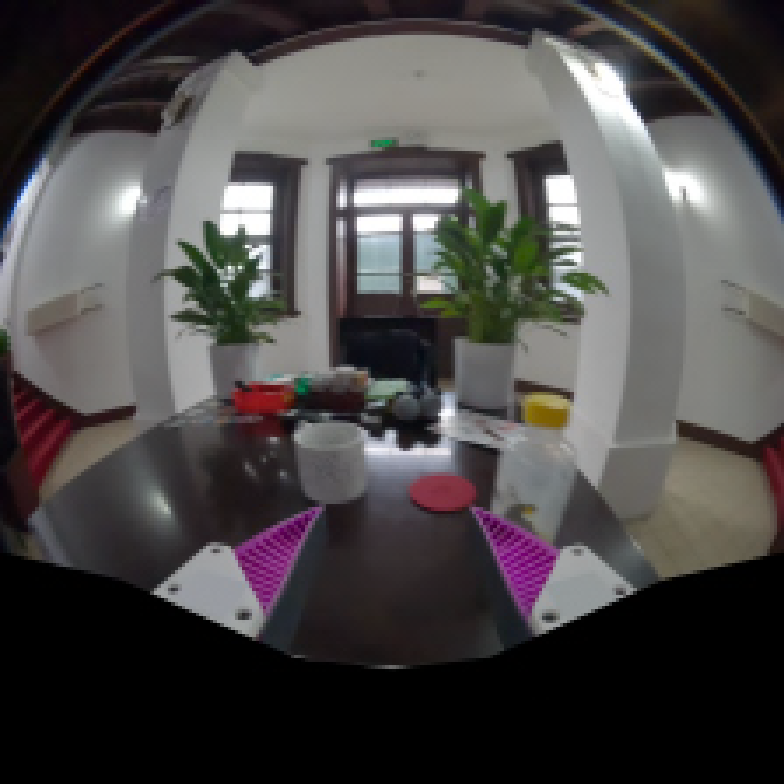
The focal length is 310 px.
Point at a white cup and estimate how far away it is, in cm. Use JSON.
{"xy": [330, 460], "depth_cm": 34.4}
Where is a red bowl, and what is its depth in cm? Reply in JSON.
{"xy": [264, 400], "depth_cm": 66.2}
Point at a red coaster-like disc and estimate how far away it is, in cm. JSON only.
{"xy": [442, 495], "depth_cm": 37.9}
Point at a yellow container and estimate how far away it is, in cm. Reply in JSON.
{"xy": [547, 411], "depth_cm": 20.5}
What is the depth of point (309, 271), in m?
3.275
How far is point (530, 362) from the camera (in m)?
3.183
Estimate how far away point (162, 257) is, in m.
1.035
